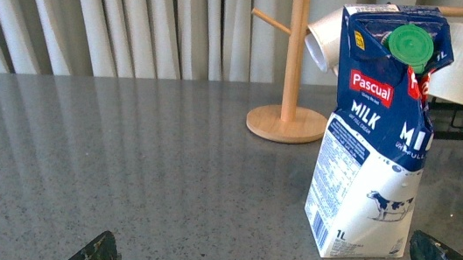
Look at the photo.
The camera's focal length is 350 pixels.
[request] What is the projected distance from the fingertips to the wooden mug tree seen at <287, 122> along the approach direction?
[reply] around 41.4 centimeters
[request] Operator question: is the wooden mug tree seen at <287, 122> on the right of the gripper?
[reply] yes
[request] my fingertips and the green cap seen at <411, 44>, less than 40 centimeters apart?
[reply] yes
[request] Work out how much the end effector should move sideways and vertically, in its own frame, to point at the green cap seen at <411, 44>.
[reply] right by 11.1 centimeters; up by 2.4 centimeters
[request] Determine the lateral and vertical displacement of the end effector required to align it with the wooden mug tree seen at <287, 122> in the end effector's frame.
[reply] right by 8.6 centimeters; down by 14.4 centimeters
